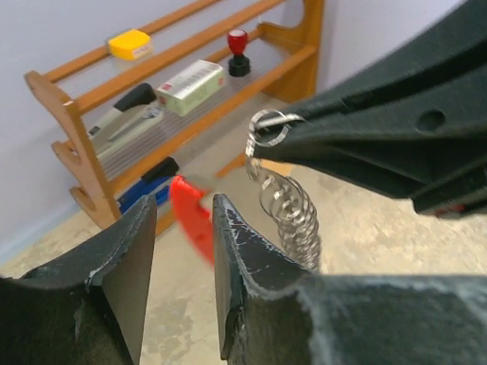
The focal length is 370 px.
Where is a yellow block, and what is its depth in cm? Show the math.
Position in the image: (130, 45)
Edges: (111, 53), (149, 37)
Span in the image = sqrt((149 - 111)**2 + (53 - 37)**2) = 41 px
Real span ~ 5.3 cm
Depth = focal length * real span / span in the image = 370 * 5.3 / 41 = 47.8 cm
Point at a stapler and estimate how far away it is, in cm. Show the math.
Position in the image: (137, 112)
Edges: (113, 105), (135, 137)
Span in the image = sqrt((135 - 113)**2 + (137 - 105)**2) = 39 px
Real span ~ 5.8 cm
Depth = focal length * real span / span in the image = 370 * 5.8 / 39 = 55.0 cm
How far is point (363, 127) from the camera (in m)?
0.143
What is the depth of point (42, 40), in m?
0.537
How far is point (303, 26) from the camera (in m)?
0.686
